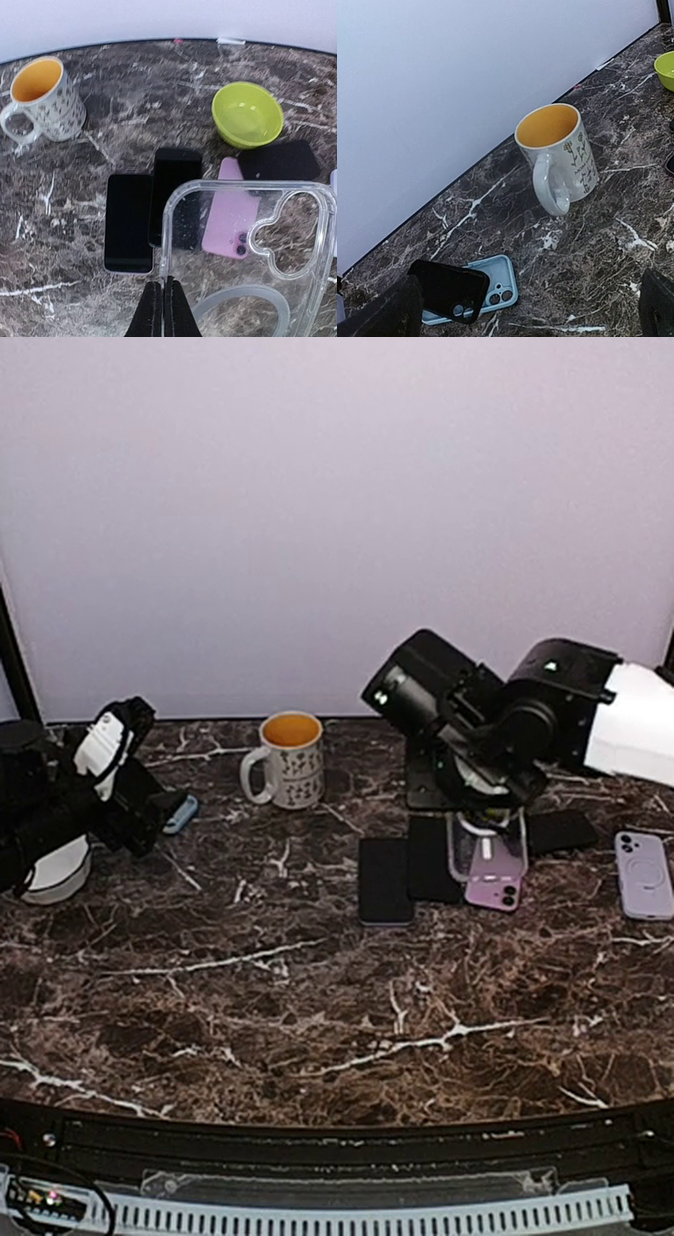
**Up or down in my own frame, to aim at the light blue case at <489, 294>? Use a full sentence.**
To face the light blue case at <489, 294> head-on, the arm should shift in its camera frame down.

**From the wrist camera view, is the light blue case at <489, 294> on the gripper's left side? (Y/N)**
Y.

**Give the along-axis distance from the fingertip plane to the light blue case at <489, 294>. (in meters) Use a full sentence.**
The remaining forward travel before the fingers are even with the light blue case at <489, 294> is 0.149 metres.

